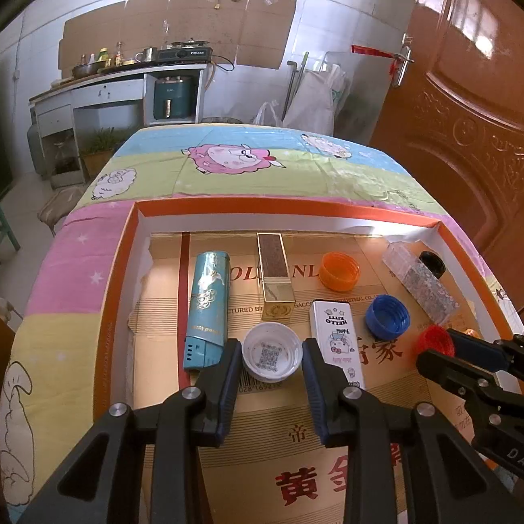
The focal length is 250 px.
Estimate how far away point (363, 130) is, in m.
1.182
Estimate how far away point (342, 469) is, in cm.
9.7
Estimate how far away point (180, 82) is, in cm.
102.3
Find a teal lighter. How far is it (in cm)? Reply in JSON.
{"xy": [209, 297], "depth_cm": 13.3}
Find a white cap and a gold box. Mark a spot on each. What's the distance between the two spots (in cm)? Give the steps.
White cap: at (271, 348), depth ≈ 12.7 cm
Gold box: at (276, 286), depth ≈ 14.0 cm
Gap across the image ≈ 3.2 cm
Depth gap = 14.0 − 12.7 = 1.3 cm
Straight-line distance = √(gap across the image² + depth gap²) = √(3.2² + 1.3²) = 3.5 cm
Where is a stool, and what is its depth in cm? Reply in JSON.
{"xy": [72, 193], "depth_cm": 81.9}
